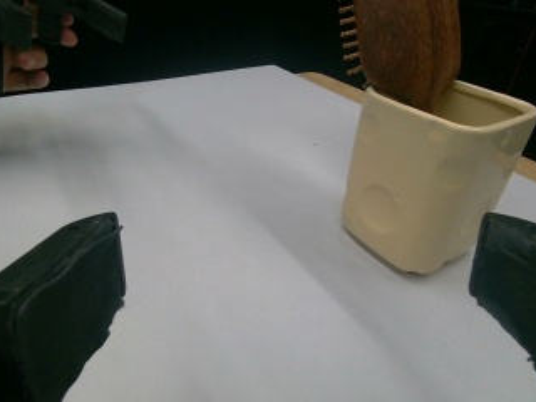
the glossy cream ceramic cup @ (432, 161) camera range (millimetres): 197
the glossy cream ceramic cup @ (432, 161) - width (millimetres): 96
3D distance between the glossy cream ceramic cup @ (432, 161) and the hairbrush @ (401, 36) (millimetres): 76
camera-to-hairbrush @ (401, 36) distance (millimetres): 209
